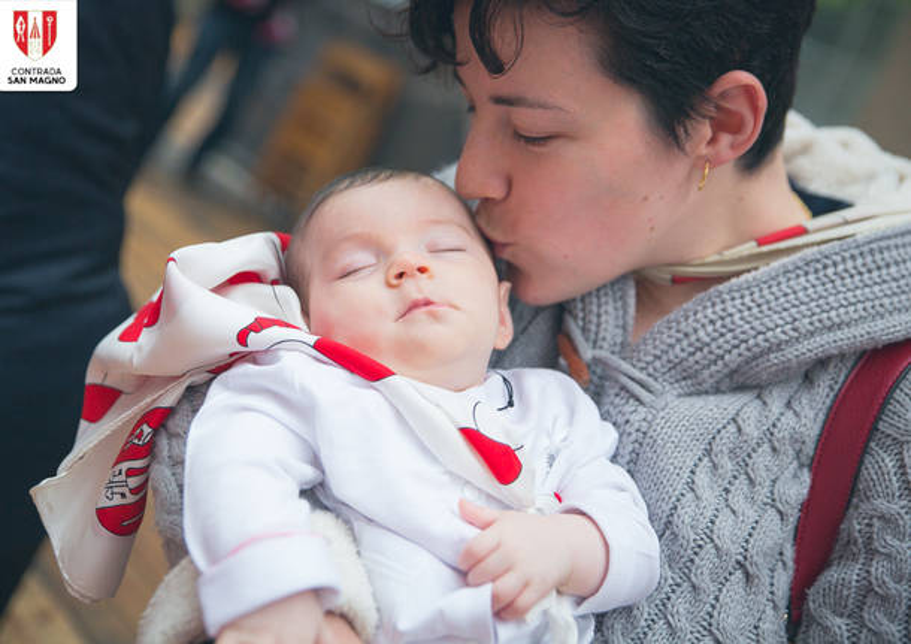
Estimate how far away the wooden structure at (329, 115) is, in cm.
183.0
